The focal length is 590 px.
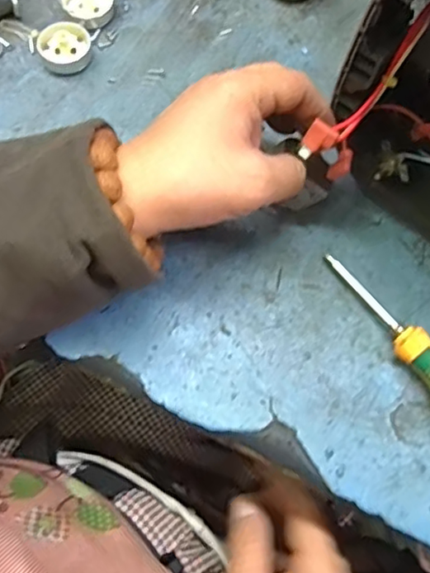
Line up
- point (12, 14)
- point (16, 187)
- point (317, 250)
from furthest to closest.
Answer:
1. point (12, 14)
2. point (317, 250)
3. point (16, 187)

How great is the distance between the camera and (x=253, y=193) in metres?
0.316

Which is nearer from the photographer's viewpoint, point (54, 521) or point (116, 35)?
point (54, 521)

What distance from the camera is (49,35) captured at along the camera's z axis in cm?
44.5

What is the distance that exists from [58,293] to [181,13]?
0.288m

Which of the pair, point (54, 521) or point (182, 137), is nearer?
point (182, 137)

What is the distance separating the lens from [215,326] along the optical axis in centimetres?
39.6

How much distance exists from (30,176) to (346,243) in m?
0.222

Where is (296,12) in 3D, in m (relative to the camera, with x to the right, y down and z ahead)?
(0.071, -0.237, 0.482)

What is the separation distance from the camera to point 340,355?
39.5cm

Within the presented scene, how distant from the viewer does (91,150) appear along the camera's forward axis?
0.301 metres

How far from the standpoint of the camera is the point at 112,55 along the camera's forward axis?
459mm

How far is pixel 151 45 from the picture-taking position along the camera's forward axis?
1.528 ft

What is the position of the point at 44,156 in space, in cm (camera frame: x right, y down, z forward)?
(-8.9, -6.9, 30.6)

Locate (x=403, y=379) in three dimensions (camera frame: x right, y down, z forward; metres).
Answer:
(0.120, 0.057, 0.391)

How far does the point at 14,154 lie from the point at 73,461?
26.1cm

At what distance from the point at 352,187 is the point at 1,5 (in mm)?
313

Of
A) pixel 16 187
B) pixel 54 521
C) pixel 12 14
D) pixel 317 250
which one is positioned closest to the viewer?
pixel 16 187

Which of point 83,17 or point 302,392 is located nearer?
point 302,392

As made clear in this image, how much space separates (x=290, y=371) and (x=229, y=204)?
0.421 ft

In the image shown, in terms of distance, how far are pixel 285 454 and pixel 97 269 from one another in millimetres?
164

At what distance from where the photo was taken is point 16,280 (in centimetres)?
30.6

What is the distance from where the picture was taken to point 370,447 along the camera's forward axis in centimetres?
37.9
